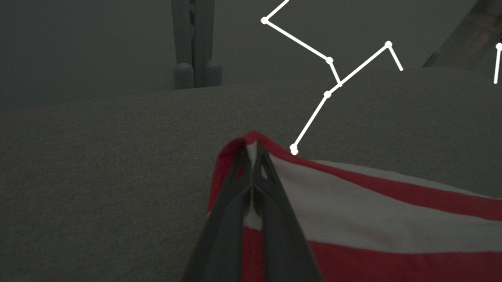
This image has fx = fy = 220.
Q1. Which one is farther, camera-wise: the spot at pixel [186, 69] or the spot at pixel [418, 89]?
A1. spot at pixel [186, 69]

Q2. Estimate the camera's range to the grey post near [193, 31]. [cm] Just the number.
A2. 43.6

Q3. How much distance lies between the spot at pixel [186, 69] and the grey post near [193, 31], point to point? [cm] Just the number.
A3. 7.8

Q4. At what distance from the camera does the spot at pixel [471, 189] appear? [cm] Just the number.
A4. 16.2

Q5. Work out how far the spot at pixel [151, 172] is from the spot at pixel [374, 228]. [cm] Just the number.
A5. 12.9

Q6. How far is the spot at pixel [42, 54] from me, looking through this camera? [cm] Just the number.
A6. 33.5

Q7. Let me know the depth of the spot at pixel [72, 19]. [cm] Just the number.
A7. 32.1

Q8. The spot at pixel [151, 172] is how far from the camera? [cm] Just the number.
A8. 13.0

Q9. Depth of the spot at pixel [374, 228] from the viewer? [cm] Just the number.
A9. 11.1

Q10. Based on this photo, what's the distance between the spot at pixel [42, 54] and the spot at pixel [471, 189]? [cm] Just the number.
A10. 57.5

